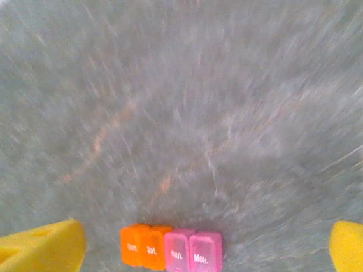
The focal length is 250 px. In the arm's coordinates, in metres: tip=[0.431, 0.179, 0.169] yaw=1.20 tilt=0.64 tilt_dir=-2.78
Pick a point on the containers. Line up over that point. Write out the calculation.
Containers: at (172, 251)
Where the gripper would land: (280, 178)
Error right in the picture: about -0.101 m
Error up in the picture: about -0.078 m
Picture right, in the arm's axes = (cos(yaw), sin(yaw)) = (cos(1.20), sin(1.20)) = (0.362, 0.932)
Picture up, in the arm's axes = (-sin(yaw), cos(yaw)) = (-0.932, 0.362)
Move = error right * picture right + error up * picture up = -0.101 * (0.362, 0.932) + (-0.078) * (-0.932, 0.362) = (0.036, -0.122) m
Target = tip + move = (0.431, 0.179) + (0.036, -0.122) = (0.467, 0.057) m
Distance to move = sqrt(0.036^2 + (-0.122)^2) = 0.127 m
Lined up before moving (within 0.02 m)? 0.127 >= 0.02, so no
